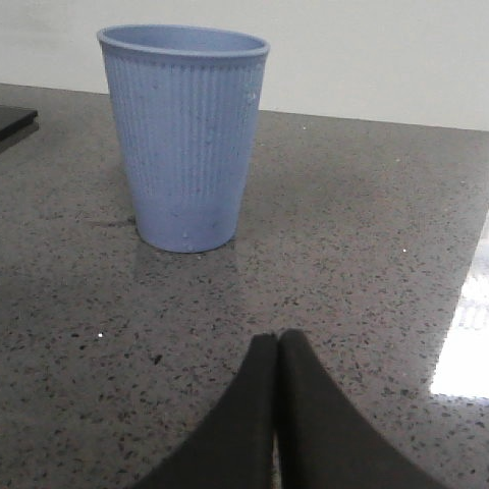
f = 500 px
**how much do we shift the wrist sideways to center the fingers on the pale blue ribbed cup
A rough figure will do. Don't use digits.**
four centimetres left

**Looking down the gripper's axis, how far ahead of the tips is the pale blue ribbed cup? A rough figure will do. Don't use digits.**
fourteen centimetres

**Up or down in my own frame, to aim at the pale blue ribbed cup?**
up

